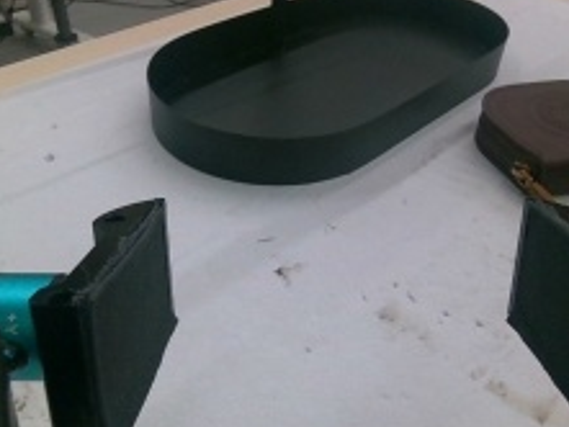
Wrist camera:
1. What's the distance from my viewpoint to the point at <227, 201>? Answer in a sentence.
The camera is 0.293 meters from the point at <227, 201>.
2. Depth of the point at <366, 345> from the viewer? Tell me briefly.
0.224 meters.
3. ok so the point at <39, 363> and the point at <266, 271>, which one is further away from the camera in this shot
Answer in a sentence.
I think the point at <266, 271>.
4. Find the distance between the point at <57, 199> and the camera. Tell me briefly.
0.289 meters from the camera.
